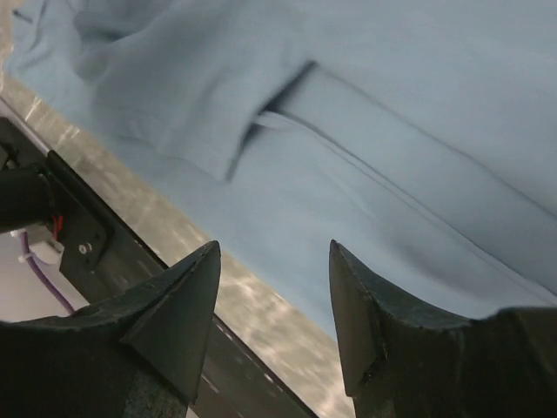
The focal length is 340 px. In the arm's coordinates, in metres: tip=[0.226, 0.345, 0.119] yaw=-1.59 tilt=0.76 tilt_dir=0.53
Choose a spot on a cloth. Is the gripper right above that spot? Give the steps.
Cloth: pixel (406, 150)
Spot straight below the gripper: (343, 201)
Error right in the image ≈ 0.039 m
Error up in the image ≈ 0.036 m
Image right, in the arm's axes = (cos(yaw), sin(yaw)) = (cos(-1.59), sin(-1.59)) = (-0.019, -1.000)
Image up, in the arm's axes = (-sin(yaw), cos(yaw)) = (1.000, -0.019)
Move = error right · image right + error up · image up = 0.039 · (-0.019, -1.000) + 0.036 · (1.000, -0.019) = (0.035, -0.040) m
Target = tip + move = (0.226, 0.345) + (0.035, -0.040) = (0.261, 0.305) m
Length of the move = √(0.035² + (-0.040)²) = 0.053 m
Lined up (within 0.02 m)? 0.053 ≥ 0.02, so no
